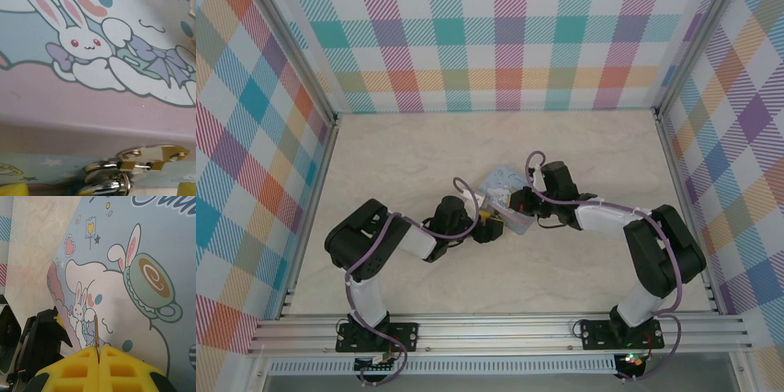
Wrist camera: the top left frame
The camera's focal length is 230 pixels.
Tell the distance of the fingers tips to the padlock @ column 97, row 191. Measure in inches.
0.2 in
